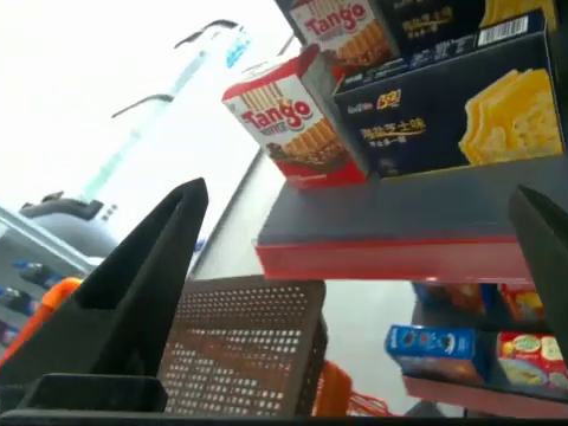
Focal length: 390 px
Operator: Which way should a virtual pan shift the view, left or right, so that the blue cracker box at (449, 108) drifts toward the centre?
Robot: Right
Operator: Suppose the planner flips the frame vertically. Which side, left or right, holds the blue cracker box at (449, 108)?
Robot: Right
